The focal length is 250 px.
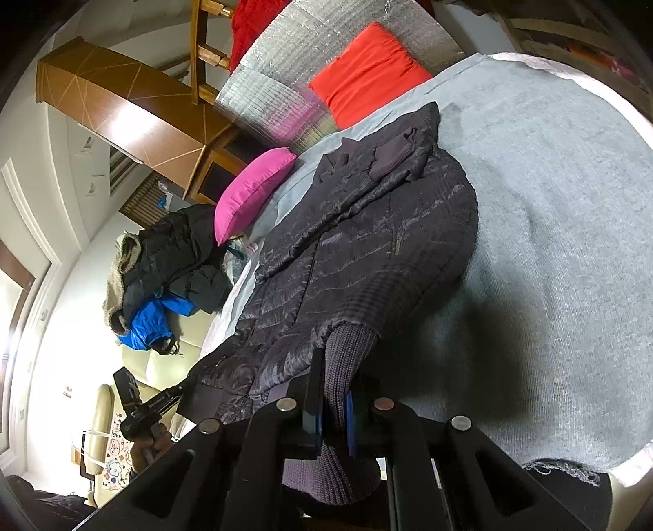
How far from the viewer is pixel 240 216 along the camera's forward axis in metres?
0.742

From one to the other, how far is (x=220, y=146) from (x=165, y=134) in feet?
0.935

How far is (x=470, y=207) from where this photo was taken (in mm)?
205

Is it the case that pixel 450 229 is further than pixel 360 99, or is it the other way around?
pixel 360 99

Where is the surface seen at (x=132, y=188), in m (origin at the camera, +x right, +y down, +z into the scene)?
(-2.640, -1.326, 2.404)

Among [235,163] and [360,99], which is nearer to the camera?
[360,99]

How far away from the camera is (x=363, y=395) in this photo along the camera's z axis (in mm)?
89

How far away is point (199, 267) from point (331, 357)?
2.910ft

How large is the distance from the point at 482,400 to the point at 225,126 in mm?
1272

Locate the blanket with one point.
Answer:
[551,245]

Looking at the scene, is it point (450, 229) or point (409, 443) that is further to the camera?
point (450, 229)

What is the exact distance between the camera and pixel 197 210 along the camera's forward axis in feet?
2.961

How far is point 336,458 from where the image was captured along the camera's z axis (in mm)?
86

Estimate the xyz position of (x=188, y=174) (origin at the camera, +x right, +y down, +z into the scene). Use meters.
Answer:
(-0.688, -0.547, 0.996)

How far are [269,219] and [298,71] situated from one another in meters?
0.609

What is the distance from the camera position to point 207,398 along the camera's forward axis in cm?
34.4

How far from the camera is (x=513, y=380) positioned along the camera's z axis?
0.131 m

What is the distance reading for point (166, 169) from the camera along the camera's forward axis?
38.20 inches
